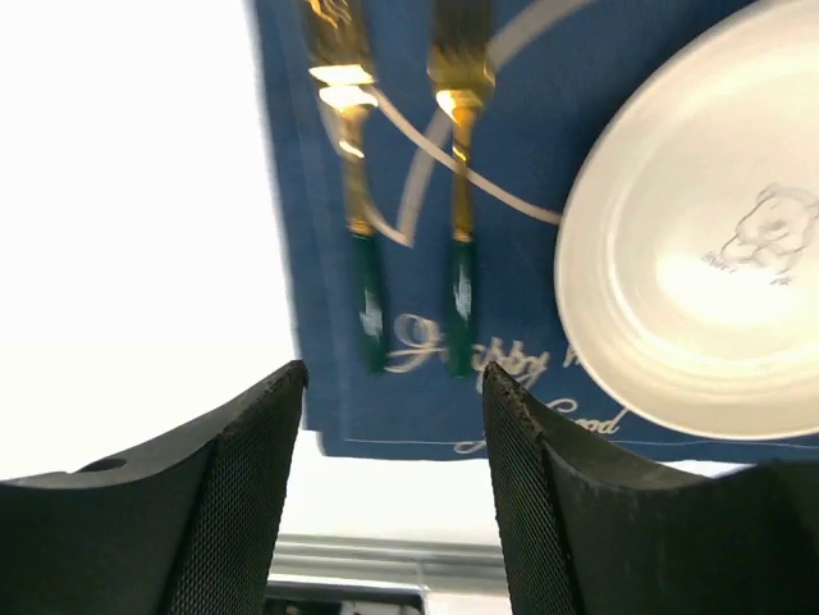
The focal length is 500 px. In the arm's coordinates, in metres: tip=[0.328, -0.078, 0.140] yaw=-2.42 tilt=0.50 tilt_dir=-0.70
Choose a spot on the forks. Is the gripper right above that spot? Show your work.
Forks: at (458, 192)
Where the gripper would land: (419, 256)
Offset right in the picture ~ 0.019 m
Offset up in the picture ~ 0.032 m
Picture right, in the arm's axes = (cos(yaw), sin(yaw)) = (cos(-2.42), sin(-2.42)) = (-0.751, -0.661)
Picture up, in the arm's axes = (-sin(yaw), cos(yaw)) = (0.661, -0.751)
Move = offset right * picture right + offset up * picture up = 0.019 * (-0.751, -0.661) + 0.032 * (0.661, -0.751) = (0.007, -0.037) m
Target = tip + move = (0.328, -0.078) + (0.007, -0.037) = (0.335, -0.115) m
Length of the move = sqrt(0.007**2 + (-0.037)**2) = 0.038 m
Lined up (within 0.02 m)? 0.038 >= 0.02, so no
